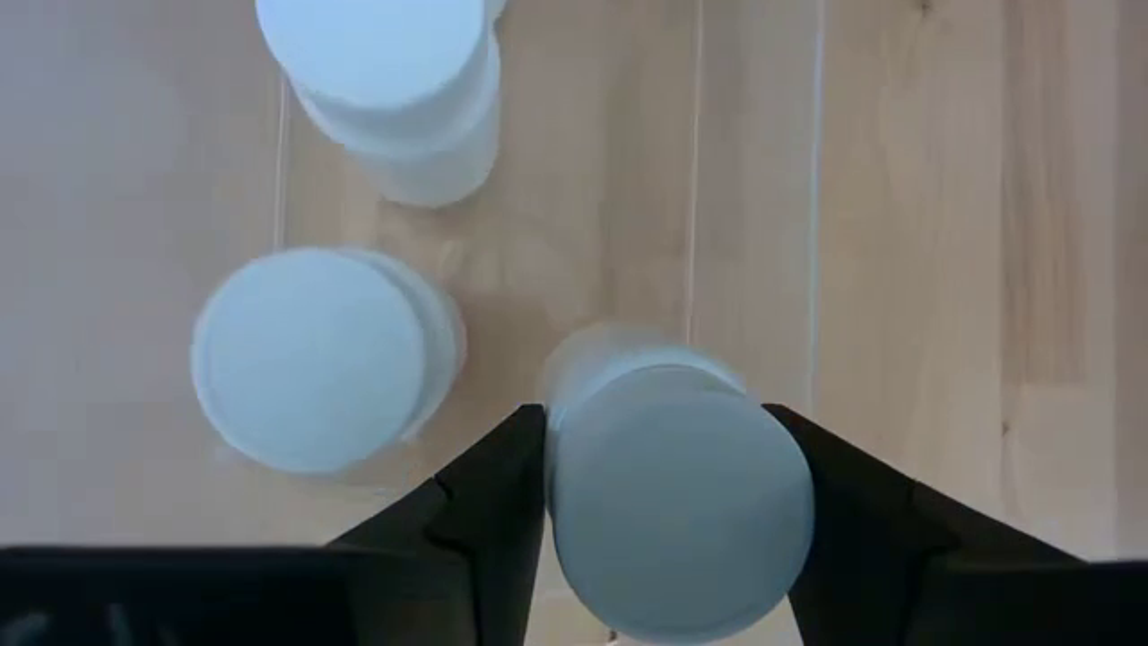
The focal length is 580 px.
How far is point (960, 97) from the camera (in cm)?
19.8
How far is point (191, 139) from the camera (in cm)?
15.5
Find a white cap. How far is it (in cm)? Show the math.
Pixel: (309, 347)
Edges: (192, 361), (426, 361)
Apparent span = 426 - 192 = 234 px
Real span ≈ 3.3 cm
Distance = focal length × real span / apparent span = 580 × 3.3 / 234 = 8.2 cm
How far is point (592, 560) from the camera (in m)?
0.07
